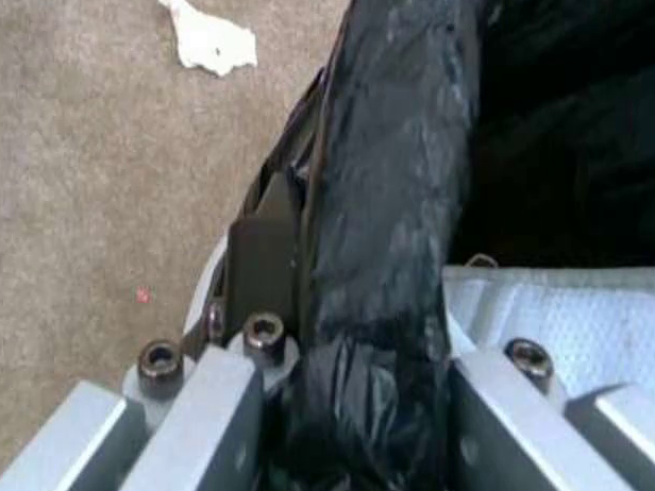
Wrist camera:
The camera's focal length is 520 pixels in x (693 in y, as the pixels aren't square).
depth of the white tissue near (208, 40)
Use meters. 0.60 meters or so.
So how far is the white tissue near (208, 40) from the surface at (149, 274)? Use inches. Roughly 9 inches.
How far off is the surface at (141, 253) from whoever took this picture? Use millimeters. Depth: 497 millimeters.
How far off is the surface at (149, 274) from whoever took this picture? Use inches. I'd estimate 19 inches.
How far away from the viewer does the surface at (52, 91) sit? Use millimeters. It's roughly 504 millimeters from the lens.
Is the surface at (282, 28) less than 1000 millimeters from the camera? yes
